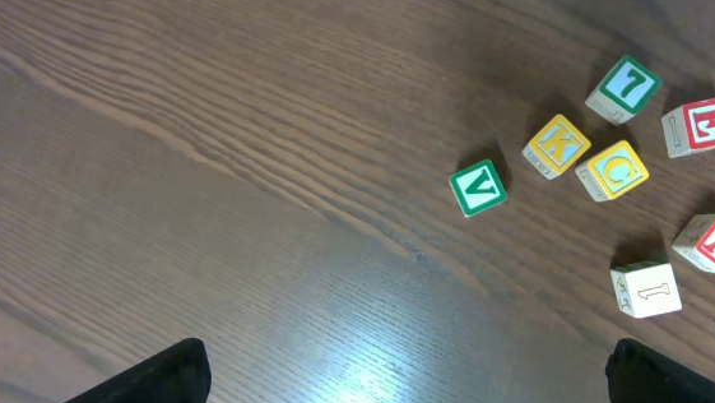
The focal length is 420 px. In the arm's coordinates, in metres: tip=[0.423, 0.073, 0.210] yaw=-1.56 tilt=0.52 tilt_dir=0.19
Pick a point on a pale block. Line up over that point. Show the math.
Pale block: at (646, 288)
Going straight down, the gripper lands at: (431, 278)
Gap right in the picture ≈ 0.139 m
Gap up in the picture ≈ -0.002 m
Picture right, in the arm's axes = (cos(yaw), sin(yaw)) = (cos(-1.56), sin(-1.56)) = (0.011, -1.000)
Picture up, in the arm's axes = (-sin(yaw), cos(yaw)) = (1.000, 0.011)
Move = gap right · picture right + gap up · picture up = 0.139 · (0.011, -1.000) + (-0.002) · (1.000, 0.011) = (0.000, -0.139) m
Target = tip + move = (0.423, 0.073) + (0.000, -0.139) = (0.423, -0.066) m
Distance to move = √(0.000² + (-0.139)²) = 0.139 m
Lined up before the move (within 0.02 m)? 0.139 ≥ 0.02, so no
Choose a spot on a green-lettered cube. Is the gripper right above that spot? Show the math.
Green-lettered cube: at (476, 184)
Going straight down, the gripper lands at: (431, 278)
Gap right in the picture ≈ 0.031 m
Gap up in the picture ≈ 0.067 m
Picture right, in the arm's axes = (cos(yaw), sin(yaw)) = (cos(-1.56), sin(-1.56)) = (0.011, -1.000)
Picture up, in the arm's axes = (-sin(yaw), cos(yaw)) = (1.000, 0.011)
Move = gap right · picture right + gap up · picture up = 0.031 · (0.011, -1.000) + 0.067 · (1.000, 0.011) = (0.067, -0.030) m
Target = tip + move = (0.423, 0.073) + (0.067, -0.030) = (0.490, 0.043) m
Distance to move = √(0.067² + (-0.030)²) = 0.073 m
Lined up (within 0.02 m)? 0.073 ≥ 0.02, so no
